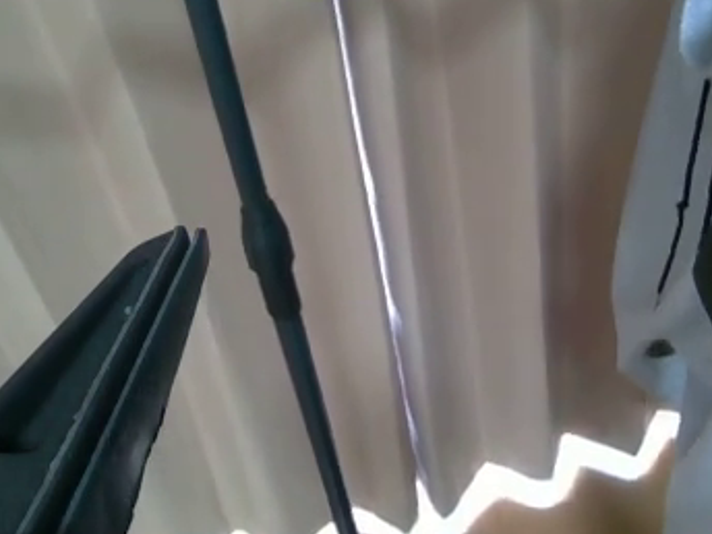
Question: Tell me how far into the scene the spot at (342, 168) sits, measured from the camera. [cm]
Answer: The depth is 78.4 cm.

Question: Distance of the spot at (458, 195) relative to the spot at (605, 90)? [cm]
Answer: About 21.2 cm, straight-line.

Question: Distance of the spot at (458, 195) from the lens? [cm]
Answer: Looks like 82.9 cm.

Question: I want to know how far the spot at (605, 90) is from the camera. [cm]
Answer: I'd say 78.2 cm.

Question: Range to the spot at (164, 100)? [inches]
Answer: The depth is 27.7 in.

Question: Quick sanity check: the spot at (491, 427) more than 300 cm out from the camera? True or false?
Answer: False.

